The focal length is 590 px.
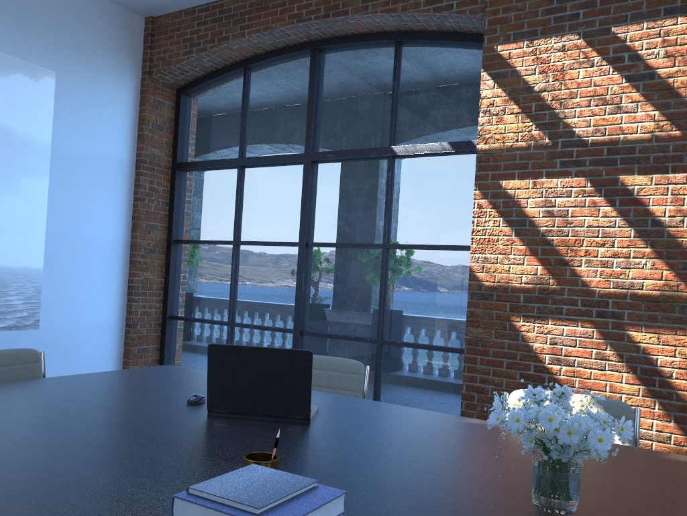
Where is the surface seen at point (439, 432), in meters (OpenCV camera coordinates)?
(0.36, 0.56, 2.21)

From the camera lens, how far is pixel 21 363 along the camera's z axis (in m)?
2.90

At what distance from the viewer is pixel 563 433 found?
1.36m

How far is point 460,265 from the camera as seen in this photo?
15.9ft

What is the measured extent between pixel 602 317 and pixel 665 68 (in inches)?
62.8

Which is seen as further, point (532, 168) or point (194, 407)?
point (532, 168)

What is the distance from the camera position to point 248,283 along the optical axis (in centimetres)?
601

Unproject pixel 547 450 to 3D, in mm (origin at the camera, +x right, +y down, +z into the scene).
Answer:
(503, 416, 1468)

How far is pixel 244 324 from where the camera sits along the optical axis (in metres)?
5.97

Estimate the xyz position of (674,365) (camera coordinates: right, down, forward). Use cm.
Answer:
(201, 51, 362)

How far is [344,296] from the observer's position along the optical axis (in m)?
5.42

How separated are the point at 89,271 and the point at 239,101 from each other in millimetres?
2282

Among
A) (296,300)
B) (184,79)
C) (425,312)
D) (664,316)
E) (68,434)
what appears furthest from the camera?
(184,79)

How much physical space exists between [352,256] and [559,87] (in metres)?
2.22

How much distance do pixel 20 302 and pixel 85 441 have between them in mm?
4038

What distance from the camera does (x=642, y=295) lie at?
3.72 m

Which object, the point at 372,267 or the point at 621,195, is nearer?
the point at 621,195

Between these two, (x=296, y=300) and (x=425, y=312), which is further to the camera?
(x=296, y=300)

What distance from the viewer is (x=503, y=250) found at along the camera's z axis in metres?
4.19

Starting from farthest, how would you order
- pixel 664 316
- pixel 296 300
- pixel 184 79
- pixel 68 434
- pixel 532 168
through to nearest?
pixel 184 79 → pixel 296 300 → pixel 532 168 → pixel 664 316 → pixel 68 434

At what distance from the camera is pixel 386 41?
5.20m

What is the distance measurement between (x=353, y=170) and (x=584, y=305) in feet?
7.93

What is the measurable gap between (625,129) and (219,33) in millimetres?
3837
